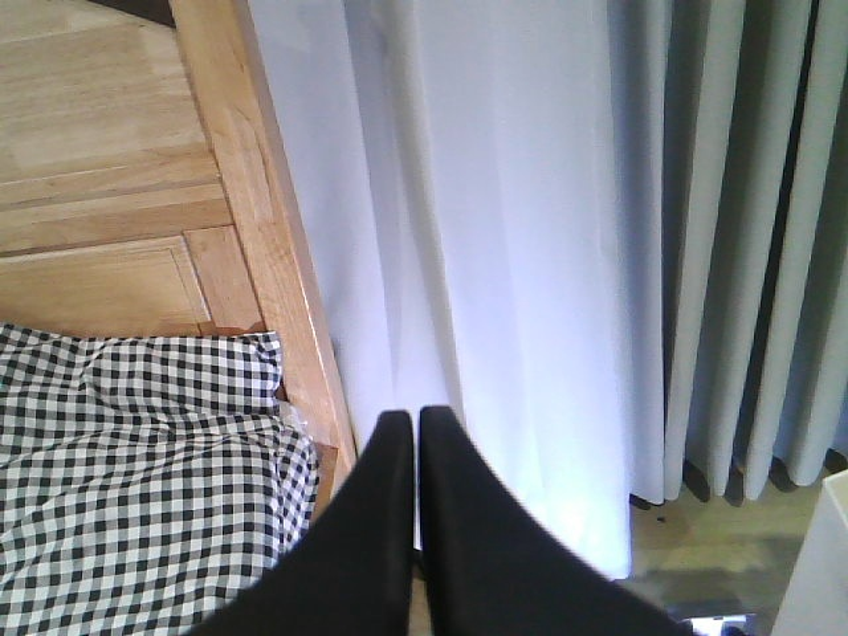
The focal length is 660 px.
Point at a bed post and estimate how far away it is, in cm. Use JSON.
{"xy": [216, 33], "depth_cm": 66.8}
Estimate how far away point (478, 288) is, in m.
0.87
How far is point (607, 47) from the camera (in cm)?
76.8
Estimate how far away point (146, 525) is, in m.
0.66
